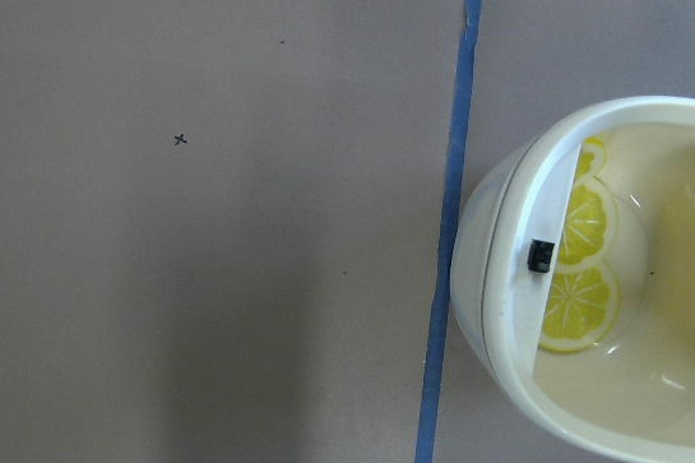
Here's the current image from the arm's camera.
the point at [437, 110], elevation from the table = 0cm.
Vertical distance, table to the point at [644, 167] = 2cm.
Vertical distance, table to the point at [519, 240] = 14cm.
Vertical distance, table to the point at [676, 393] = 5cm.
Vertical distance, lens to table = 36cm.
